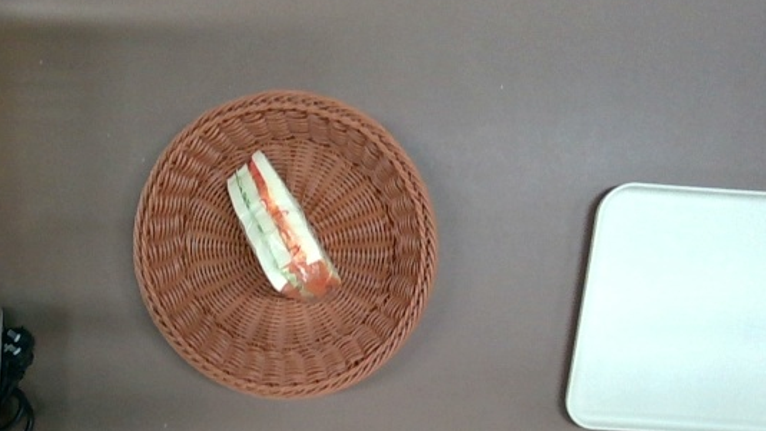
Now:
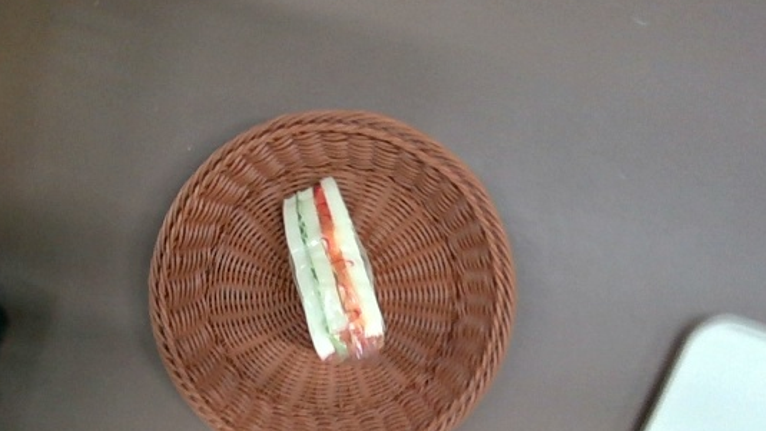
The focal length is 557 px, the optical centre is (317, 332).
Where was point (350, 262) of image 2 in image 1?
[285, 211]
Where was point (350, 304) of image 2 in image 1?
[291, 242]
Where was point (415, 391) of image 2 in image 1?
[378, 310]
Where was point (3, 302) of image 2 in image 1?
[26, 325]
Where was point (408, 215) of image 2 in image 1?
[332, 166]
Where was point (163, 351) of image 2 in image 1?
[162, 327]
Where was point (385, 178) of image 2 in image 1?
[305, 141]
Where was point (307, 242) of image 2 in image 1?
[250, 206]
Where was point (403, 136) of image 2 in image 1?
[304, 102]
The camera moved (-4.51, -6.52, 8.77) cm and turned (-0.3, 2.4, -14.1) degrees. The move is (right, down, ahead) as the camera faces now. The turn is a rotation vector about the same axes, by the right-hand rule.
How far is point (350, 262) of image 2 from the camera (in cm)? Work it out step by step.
Match in image 1: (285, 211)
Lens distortion: small
Corrected for the turn = (285, 211) rotated by (0.3, -2.4, 14.1) degrees = (293, 201)
Parallax in y = 201 - 262 = -61 px
Pixels from centre = 201 - 332 = -131 px
Depth = (focal length · move down - pixels from centre · move ahead) / parallax = (557 · (-6.52) - (-131) · 8.77) / (-61) = (-3631.64 - (-1148.87)) / (-61) = -2482.77 / (-61) = 40.7 cm
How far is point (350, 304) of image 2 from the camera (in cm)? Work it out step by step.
Match in image 1: (291, 242)
Lens distortion: small
Corrected for the turn = (291, 242) rotated by (0.3, -2.4, 14.1) degrees = (291, 232)
Parallax in y = 232 - 304 = -72 px
Pixels from centre = 232 - 332 = -100 px
Depth = (focal length · move down - pixels from centre · move ahead) / parallax = (557 · (-6.52) - (-100) · 8.77) / (-72) = (-3631.64 - (-877)) / (-72) = -2754.64 / (-72) = 38.3 cm
